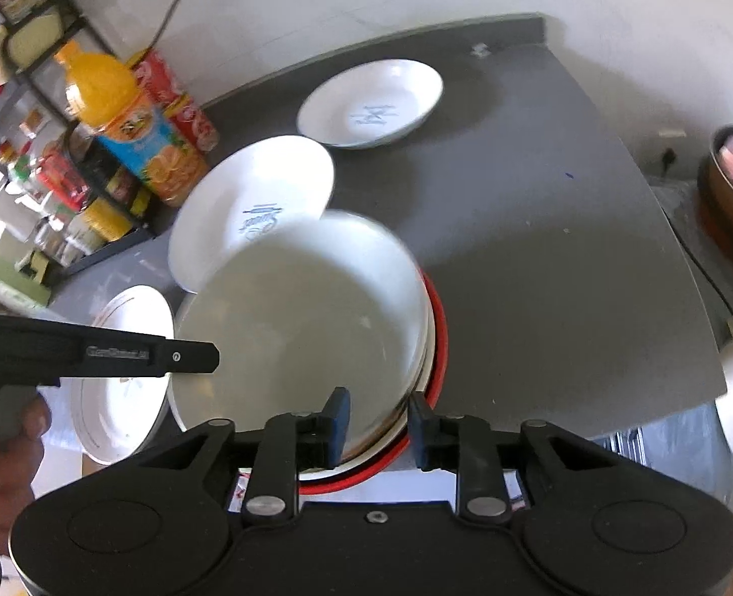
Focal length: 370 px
Say how far point (659, 347) is from point (450, 281). Use cm. Answer in JSON. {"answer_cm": 18.0}
From this vantage point, how far off is point (634, 223) in cm? Answer in JSON. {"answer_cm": 26.3}
From this vantage point, how far off is point (90, 286) in cm? Answer in JSON. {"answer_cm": 49.0}
depth of point (499, 259)
Use cm. Answer in JSON. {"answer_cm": 29.1}
which one closer to camera, point (659, 347) or point (207, 61)? Answer in JSON. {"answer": "point (659, 347)"}
